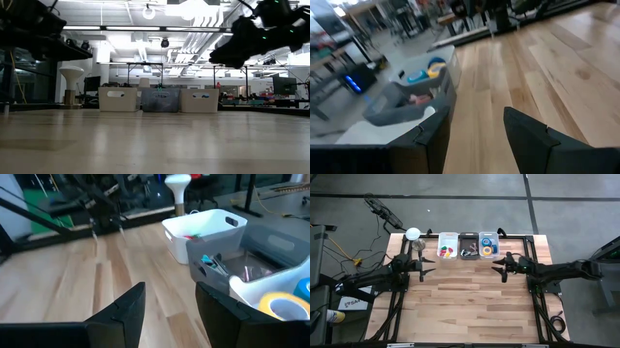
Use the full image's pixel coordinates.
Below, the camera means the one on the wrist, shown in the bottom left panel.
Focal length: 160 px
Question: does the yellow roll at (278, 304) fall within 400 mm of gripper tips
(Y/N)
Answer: Y

